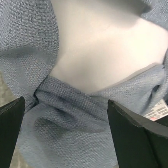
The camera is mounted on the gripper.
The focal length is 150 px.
| depth order the point at x=15, y=106 vs the point at x=140, y=36 - farther | the point at x=140, y=36 |
| 3D distance between the point at x=167, y=62 and the bare pillow located at x=103, y=48 | 90 millimeters |
| the bare pillow located at x=103, y=48 distance from lens | 168 millimeters |
| estimated 3D distance, the point at x=140, y=36 to the point at x=150, y=157 | 148 millimeters |
| dist the point at x=72, y=48 to the point at x=15, y=106 | 82 millimeters |
| Euclidean distance the point at x=53, y=112 to the point at x=122, y=77 | 89 millimeters |
| camera-to-point at x=150, y=157 distance | 70 millimeters |
| the point at x=167, y=62 z distance from camera | 198 millimeters |
